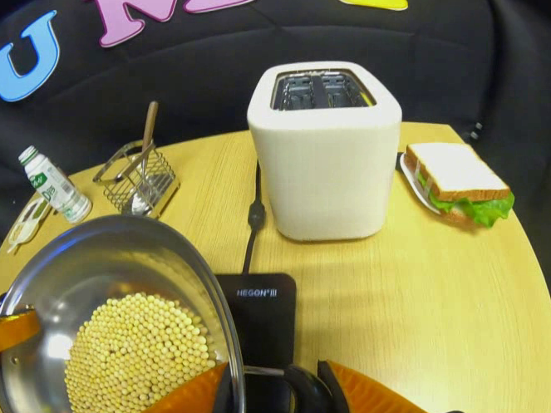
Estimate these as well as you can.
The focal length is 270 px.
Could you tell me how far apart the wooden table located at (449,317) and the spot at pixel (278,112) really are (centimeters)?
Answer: 25.9
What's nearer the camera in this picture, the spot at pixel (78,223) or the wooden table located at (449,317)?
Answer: wooden table located at (449,317)
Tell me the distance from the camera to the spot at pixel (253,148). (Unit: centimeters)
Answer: 48.7
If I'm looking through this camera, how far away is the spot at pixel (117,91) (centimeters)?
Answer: 55.7
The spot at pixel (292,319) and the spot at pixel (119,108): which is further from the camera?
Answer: spot at pixel (119,108)
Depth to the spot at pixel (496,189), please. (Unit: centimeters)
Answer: 23.3
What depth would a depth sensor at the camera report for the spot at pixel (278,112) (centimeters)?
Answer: 19.9
